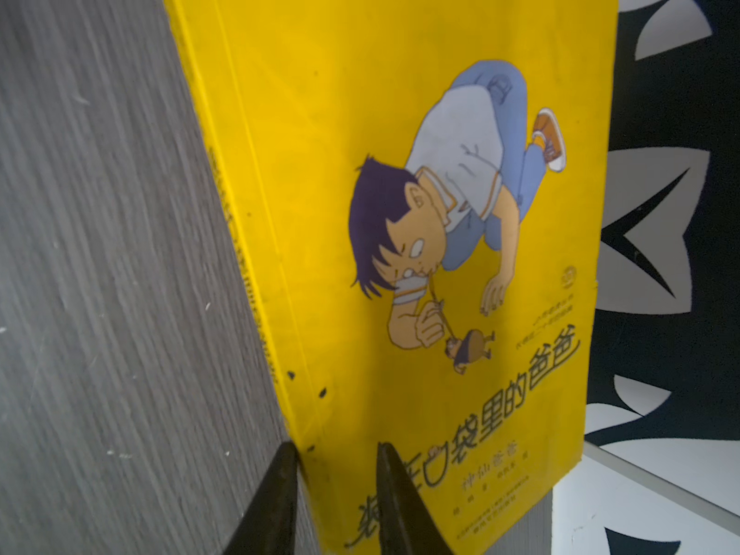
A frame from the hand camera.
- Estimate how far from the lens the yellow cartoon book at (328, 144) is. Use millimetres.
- 80 mm
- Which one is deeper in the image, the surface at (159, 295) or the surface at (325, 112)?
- the surface at (159, 295)
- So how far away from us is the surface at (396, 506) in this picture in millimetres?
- 69 mm
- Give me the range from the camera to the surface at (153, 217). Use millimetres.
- 111 mm
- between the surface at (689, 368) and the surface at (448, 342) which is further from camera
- the surface at (689, 368)
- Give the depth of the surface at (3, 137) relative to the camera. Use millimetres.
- 87 mm
